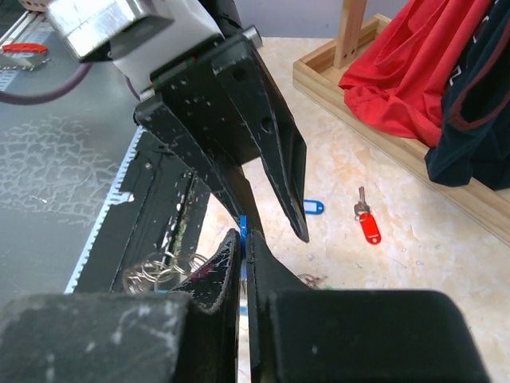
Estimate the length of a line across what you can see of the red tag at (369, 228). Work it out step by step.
Real size ~ 4.6 cm
Opposite edges: (364, 213), (375, 243)
Size in the image = sqrt((375 - 364)**2 + (243 - 213)**2) = 32 px
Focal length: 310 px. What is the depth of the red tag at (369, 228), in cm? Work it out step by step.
Distance = focal length * real size / size in the image = 310 * 4.6 / 32 = 44.6 cm
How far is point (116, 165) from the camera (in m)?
0.540
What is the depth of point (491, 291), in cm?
39.6
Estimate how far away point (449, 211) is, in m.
0.456
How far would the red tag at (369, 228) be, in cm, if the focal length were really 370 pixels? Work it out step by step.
Distance = focal length * real size / size in the image = 370 * 4.6 / 32 = 53.2 cm
